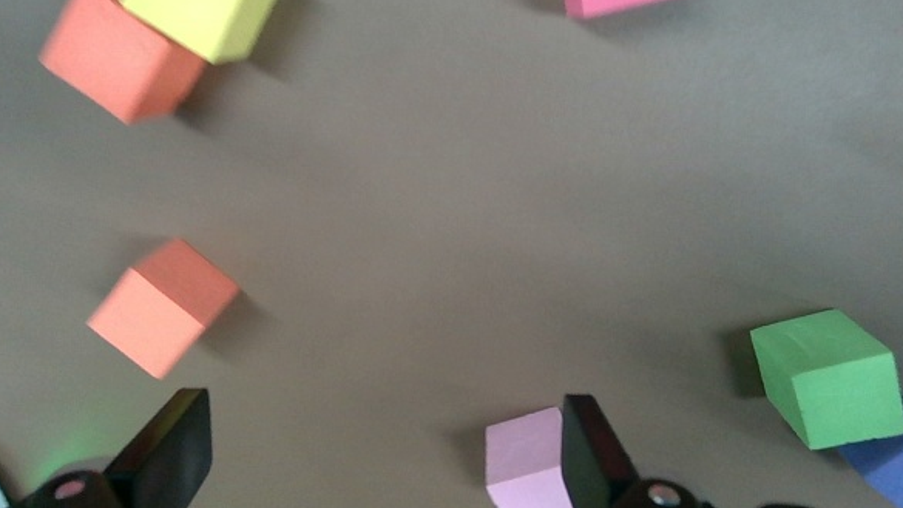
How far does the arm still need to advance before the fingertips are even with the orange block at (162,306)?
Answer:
About 22.9 cm
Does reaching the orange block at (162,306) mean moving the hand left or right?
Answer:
Left
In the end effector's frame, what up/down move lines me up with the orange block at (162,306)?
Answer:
Down: 3.0 cm
